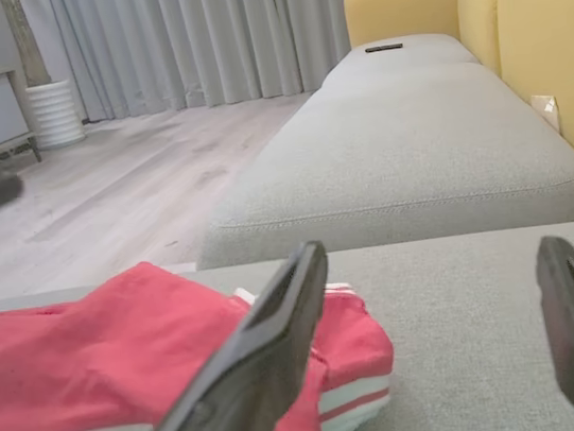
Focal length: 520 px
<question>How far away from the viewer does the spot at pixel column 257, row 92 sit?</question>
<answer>About 4.024m.</answer>
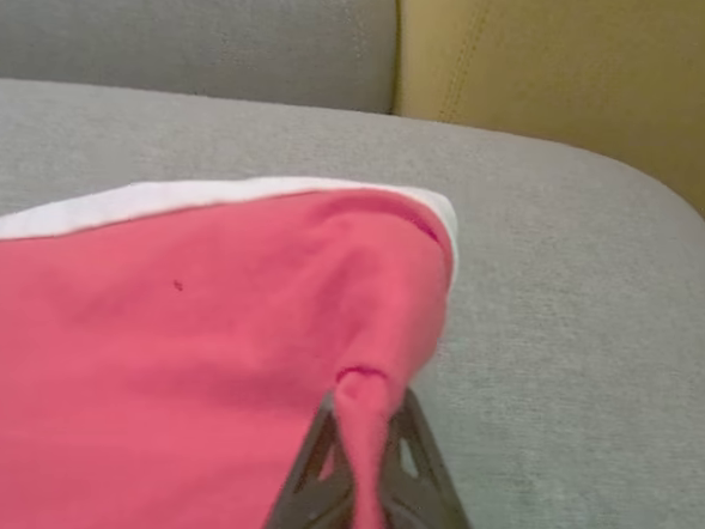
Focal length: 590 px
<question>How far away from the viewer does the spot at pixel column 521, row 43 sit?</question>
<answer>About 0.392m.</answer>
